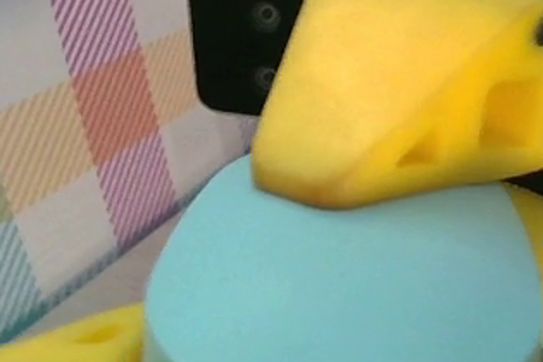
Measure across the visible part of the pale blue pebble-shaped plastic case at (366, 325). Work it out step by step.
Real size ≈ 3.8 cm
Edge pixels: (147, 325), (542, 325)
Apparent size = 542 − 147 = 395 px
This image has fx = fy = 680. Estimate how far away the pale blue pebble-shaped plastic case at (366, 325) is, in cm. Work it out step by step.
Depth = focal length × real size ÷ apparent size = 680 × 3.8 ÷ 395 = 6.5 cm
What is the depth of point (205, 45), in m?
0.182
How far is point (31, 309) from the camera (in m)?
0.570
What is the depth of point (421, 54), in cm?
8.0
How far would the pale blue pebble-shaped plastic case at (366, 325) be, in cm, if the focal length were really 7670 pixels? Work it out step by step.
Depth = focal length × real size ÷ apparent size = 7670 × 3.8 ÷ 395 = 73.8 cm
